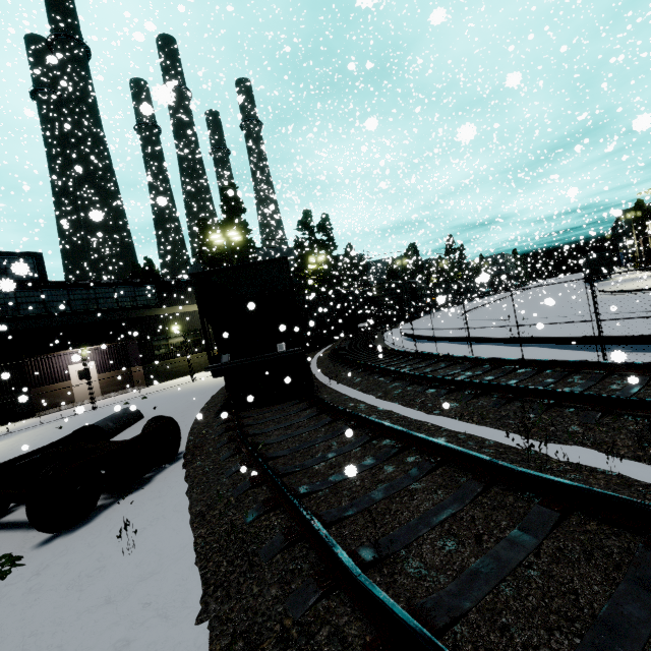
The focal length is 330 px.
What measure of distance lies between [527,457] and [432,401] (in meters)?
3.00

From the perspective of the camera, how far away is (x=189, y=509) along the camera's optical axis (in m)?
4.70

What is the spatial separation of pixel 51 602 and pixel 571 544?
499cm

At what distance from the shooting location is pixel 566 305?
78.7 feet

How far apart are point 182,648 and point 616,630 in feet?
9.92

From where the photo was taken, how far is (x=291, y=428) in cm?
713

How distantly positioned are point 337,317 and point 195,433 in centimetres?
2586

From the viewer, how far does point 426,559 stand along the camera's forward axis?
9.27ft

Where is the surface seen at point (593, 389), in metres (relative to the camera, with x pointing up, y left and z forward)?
(-1.18, -4.98, 6.05)

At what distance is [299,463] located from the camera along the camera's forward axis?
208 inches

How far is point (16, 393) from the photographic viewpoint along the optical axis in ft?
59.1

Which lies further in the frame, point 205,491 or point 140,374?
point 140,374

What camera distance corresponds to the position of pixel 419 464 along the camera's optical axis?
4359 millimetres

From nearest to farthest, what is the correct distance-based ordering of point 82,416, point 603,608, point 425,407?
1. point 603,608
2. point 425,407
3. point 82,416

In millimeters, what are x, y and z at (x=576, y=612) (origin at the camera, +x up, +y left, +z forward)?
(-1895, -1653, 2146)

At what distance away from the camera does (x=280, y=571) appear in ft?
9.89

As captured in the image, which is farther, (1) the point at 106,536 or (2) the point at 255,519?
(1) the point at 106,536

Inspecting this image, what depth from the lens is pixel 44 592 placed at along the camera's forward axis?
3527 millimetres

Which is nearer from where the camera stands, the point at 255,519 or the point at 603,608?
the point at 603,608

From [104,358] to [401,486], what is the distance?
25.4 m

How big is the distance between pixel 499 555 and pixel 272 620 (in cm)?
191

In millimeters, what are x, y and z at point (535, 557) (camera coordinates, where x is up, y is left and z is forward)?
(-1877, -1696, 2629)

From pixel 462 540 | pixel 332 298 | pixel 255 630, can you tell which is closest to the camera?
pixel 255 630
